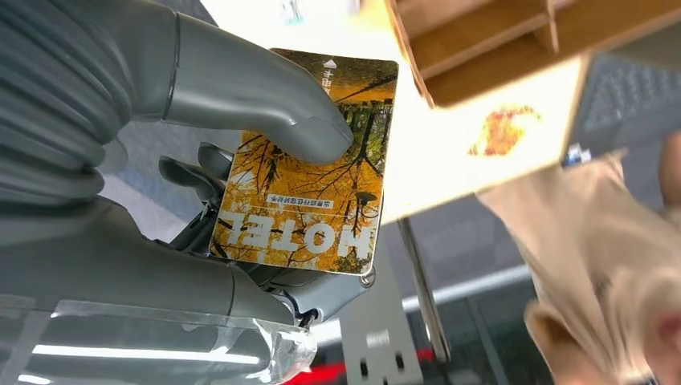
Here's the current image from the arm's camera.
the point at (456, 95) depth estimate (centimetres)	27.5
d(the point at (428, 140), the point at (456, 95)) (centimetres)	23.1
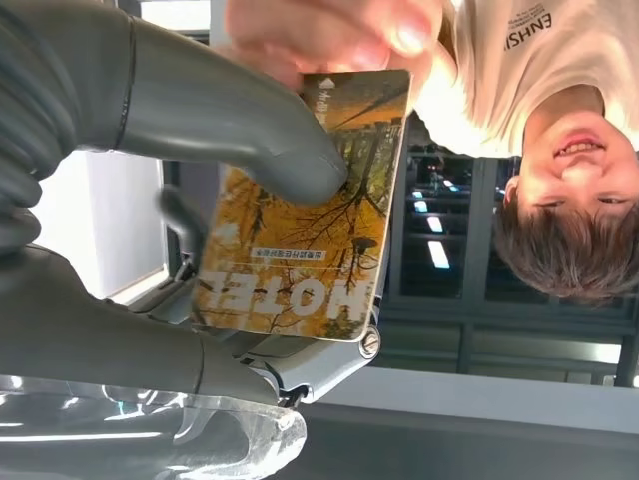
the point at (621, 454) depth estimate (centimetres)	263.1
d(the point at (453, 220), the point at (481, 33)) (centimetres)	260.9
